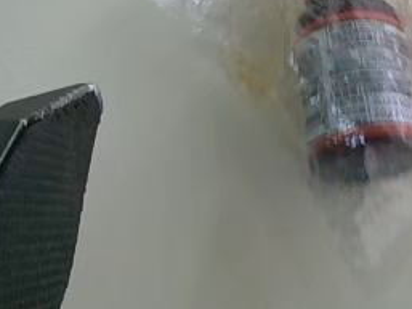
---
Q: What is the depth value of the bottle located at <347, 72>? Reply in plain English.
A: Roughly 14.7 centimeters from the viewpoint.
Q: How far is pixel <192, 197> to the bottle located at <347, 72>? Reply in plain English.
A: They're about 4.7 centimeters apart.
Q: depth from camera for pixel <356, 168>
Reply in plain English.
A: Pixel <356, 168> sits about 14.8 centimeters away.
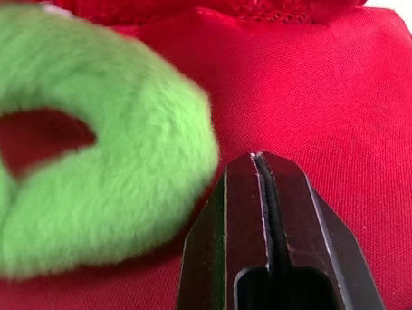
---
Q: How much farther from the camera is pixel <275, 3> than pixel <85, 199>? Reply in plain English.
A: About 6.8 centimeters further away.
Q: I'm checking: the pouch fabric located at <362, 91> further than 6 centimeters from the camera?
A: Yes.
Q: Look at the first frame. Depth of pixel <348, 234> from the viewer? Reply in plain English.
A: Around 14.6 centimeters.
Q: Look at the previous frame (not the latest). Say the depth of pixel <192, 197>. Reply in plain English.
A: Estimated at 15.0 centimeters.
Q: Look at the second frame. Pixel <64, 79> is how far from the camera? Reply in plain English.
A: Pixel <64, 79> sits about 7.7 centimeters away.
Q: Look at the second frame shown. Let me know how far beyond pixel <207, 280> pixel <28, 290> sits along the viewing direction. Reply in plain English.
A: I'd say 2.2 centimeters.
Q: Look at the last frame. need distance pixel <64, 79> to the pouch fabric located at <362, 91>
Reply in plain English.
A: Close to 9.3 centimeters.
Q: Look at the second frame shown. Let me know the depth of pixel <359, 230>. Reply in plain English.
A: I'd say 8.9 centimeters.
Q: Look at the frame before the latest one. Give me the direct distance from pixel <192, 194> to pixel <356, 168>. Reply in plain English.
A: Approximately 3.9 centimeters.
